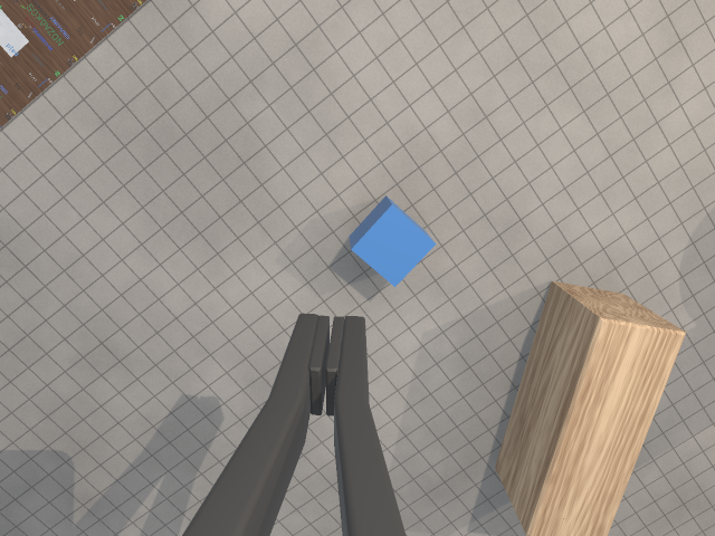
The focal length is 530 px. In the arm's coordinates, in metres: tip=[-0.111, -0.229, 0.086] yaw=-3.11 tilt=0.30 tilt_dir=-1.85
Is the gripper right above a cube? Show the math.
Cube: pixel (390, 241)
Spot straight below the gripper: (331, 223)
Error right in the picture ~ 0.026 m
Error up in the picture ~ -0.002 m
Picture right, in the arm's axes = (cos(yaw), sin(yaw)) = (cos(-3.11), sin(-3.11)) = (-1.000, -0.032)
Picture up, in the arm's axes = (-sin(yaw), cos(yaw)) = (0.032, -1.000)
Move = error right * picture right + error up * picture up = 0.026 * (-1.000, -0.032) + (-0.002) * (0.032, -1.000) = (-0.026, 0.001) m
New position = tip + move = (-0.111, -0.229) + (-0.026, 0.001) = (-0.137, -0.228) m
Distance to move = sqrt((-0.026)**2 + 0.001**2) = 0.026 m
Lined up (within 0.02 m)? 0.026 >= 0.02, so no
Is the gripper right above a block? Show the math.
Block: pixel (583, 409)
Spot straight below the gripper: (331, 223)
Error right in the picture ~ 0.112 m
Error up in the picture ~ -0.071 m
Picture right, in the arm's axes = (cos(yaw), sin(yaw)) = (cos(-3.11), sin(-3.11)) = (-1.000, -0.032)
Picture up, in the arm's axes = (-sin(yaw), cos(yaw)) = (0.032, -1.000)
Move = error right * picture right + error up * picture up = 0.112 * (-1.000, -0.032) + (-0.071) * (0.032, -1.000) = (-0.114, 0.067) m
New position = tip + move = (-0.111, -0.229) + (-0.114, 0.067) = (-0.225, -0.162) m
Distance to move = sqrt((-0.114)**2 + 0.067**2) = 0.132 m
Lined up (within 0.02 m)? 0.132 >= 0.02, so no
